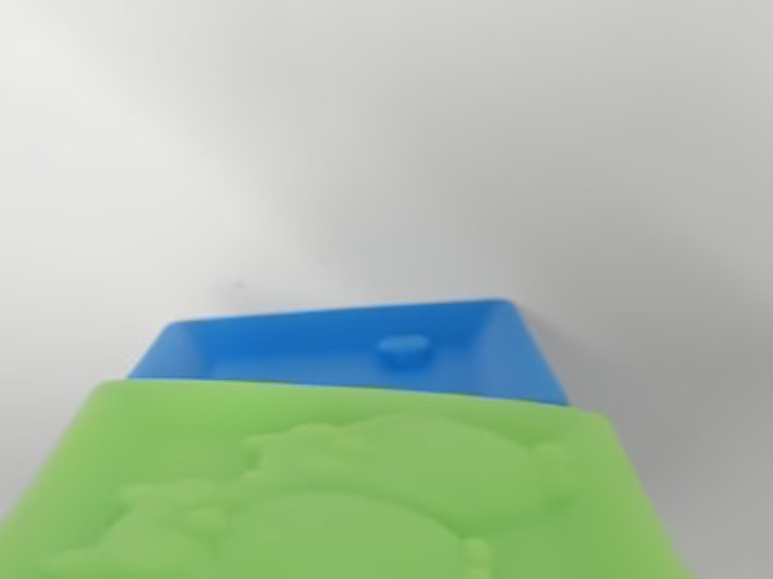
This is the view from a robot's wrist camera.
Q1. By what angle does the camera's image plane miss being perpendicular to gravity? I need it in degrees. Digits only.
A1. 10

